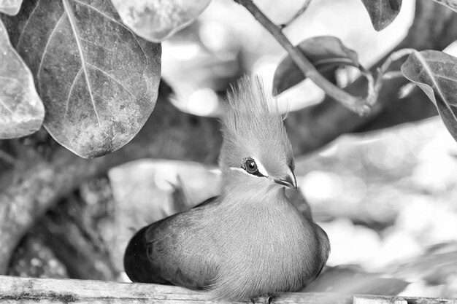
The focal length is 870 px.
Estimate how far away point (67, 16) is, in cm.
50.2
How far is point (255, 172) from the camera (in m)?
0.62
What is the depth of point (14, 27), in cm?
49.4
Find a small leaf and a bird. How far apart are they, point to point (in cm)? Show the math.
Small leaf: pixel (318, 57), depth ≈ 64.0 cm
Bird: pixel (237, 216), depth ≈ 61.7 cm
Gap in the image plane ≈ 13.0 cm
Depth gap = 64.0 - 61.7 = 2.3 cm
Straight-line distance = √(gap in the image plane² + depth gap²) = √(13.0² + 2.3²) = 13.2 cm
